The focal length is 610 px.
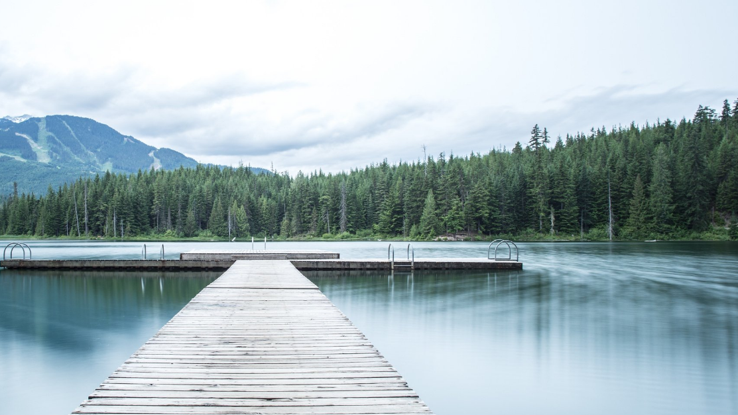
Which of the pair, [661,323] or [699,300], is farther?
[699,300]

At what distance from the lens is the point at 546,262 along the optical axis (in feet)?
126

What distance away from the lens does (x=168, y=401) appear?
5337 millimetres

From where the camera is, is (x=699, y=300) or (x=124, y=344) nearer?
(x=124, y=344)

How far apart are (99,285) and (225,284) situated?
9373mm

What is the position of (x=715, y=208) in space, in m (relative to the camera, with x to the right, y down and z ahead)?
(39.69, -0.26, 80.61)

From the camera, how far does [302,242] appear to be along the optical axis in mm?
79564

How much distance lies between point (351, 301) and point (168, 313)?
5.73 metres

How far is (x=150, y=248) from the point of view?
6021 cm

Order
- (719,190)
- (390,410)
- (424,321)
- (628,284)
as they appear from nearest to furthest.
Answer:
(390,410) → (424,321) → (628,284) → (719,190)

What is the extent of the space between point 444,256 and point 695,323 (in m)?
23.5

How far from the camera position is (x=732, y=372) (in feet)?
39.9

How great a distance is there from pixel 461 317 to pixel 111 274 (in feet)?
54.5

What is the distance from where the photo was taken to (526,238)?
76841mm

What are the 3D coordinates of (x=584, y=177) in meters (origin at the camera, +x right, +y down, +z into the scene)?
(25.30, -3.89, 79.77)

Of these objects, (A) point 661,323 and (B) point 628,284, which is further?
(B) point 628,284

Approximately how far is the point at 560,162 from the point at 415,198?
17866mm

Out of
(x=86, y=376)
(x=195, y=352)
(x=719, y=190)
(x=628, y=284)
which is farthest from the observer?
(x=719, y=190)

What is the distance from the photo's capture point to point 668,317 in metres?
18.1

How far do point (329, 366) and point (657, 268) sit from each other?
31463mm

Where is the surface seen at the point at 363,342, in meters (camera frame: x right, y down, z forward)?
(-0.13, 1.78, 8.47)

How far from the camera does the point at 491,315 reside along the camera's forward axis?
17624 mm

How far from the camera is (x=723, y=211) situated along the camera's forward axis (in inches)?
3126
